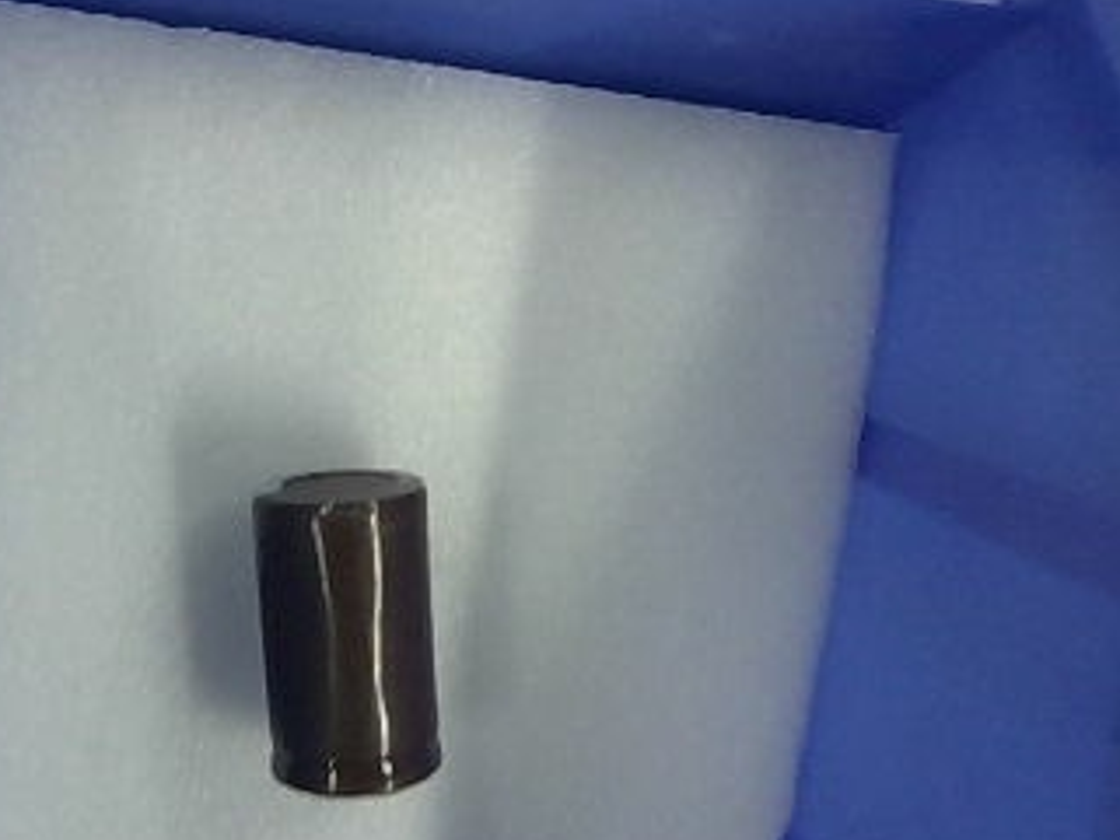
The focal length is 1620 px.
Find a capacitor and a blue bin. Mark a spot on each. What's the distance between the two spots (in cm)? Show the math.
Capacitor: pixel (344, 628), depth ≈ 27.4 cm
Blue bin: pixel (1041, 449), depth ≈ 25.9 cm
Difference across the image ≈ 11.6 cm
Depth difference = 27.4 − 25.9 = 1.5 cm
Total distance = √(difference across the image² + depth difference²) = √(11.6² + 1.5²) = 11.7 cm
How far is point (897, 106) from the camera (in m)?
0.301
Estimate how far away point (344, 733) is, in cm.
27.6
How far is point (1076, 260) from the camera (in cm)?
25.4
